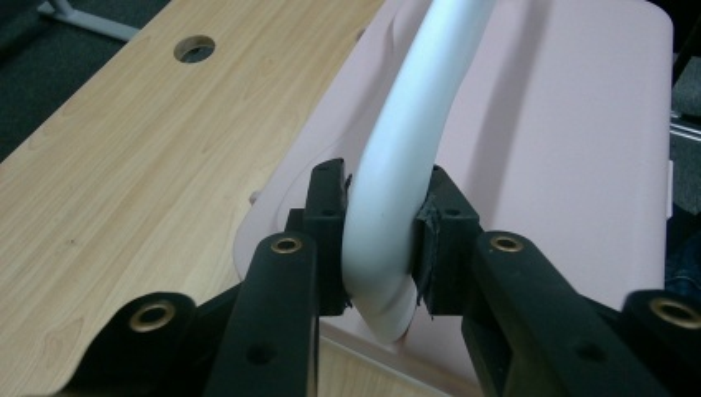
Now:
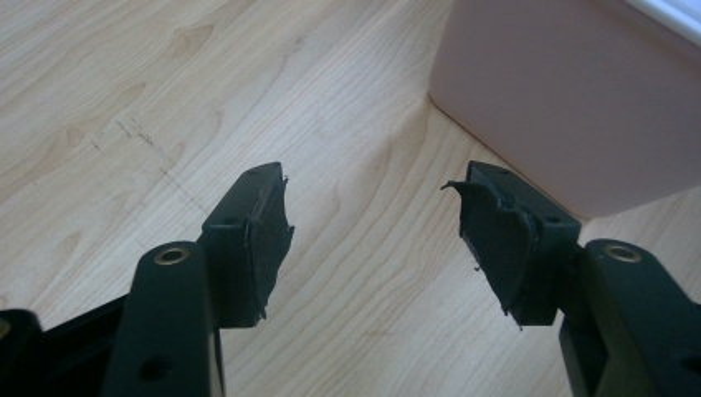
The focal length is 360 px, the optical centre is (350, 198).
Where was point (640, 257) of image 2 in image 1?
on the gripper
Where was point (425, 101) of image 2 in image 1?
hidden
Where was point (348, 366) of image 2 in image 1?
out of view
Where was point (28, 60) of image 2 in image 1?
out of view
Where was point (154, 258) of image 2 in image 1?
on the gripper
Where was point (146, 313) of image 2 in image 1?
on the gripper
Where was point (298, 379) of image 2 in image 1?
out of view
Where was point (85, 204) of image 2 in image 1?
out of view
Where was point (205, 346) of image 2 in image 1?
on the gripper
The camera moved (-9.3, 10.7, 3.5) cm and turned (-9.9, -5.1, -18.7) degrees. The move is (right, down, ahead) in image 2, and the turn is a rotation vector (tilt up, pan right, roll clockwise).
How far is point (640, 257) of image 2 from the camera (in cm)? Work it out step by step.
Match in image 1: it moves with the camera, so can't triangulate
Depth ≈ 7.0 cm
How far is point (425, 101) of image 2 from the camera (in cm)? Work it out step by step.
Match in image 1: hidden, so can't triangulate
Depth ≈ 25.5 cm
